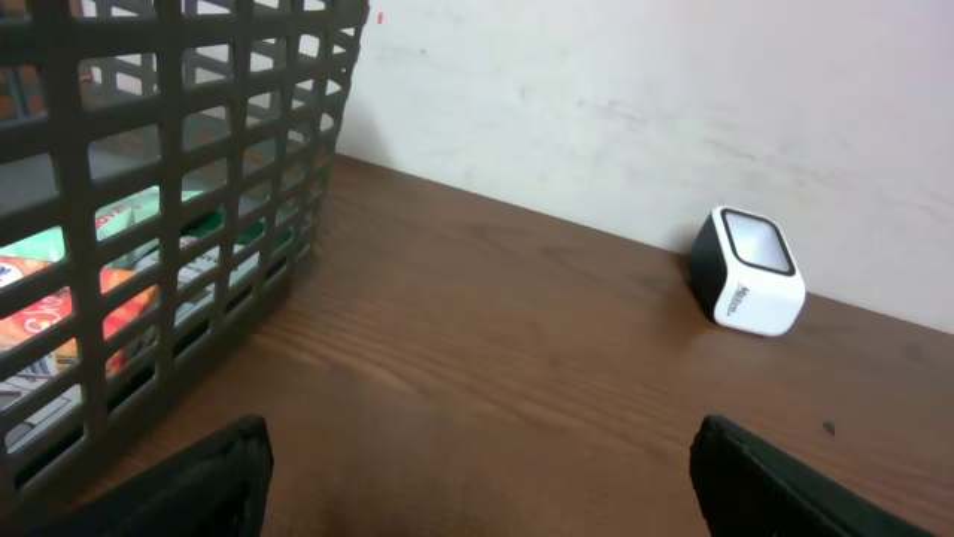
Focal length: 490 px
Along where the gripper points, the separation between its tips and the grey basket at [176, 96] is 10.2 centimeters.
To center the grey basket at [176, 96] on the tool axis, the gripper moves 10.3 centimeters left and 5.3 centimeters up.
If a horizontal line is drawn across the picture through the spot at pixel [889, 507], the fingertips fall above it.
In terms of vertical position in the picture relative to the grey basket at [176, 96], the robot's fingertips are further down.
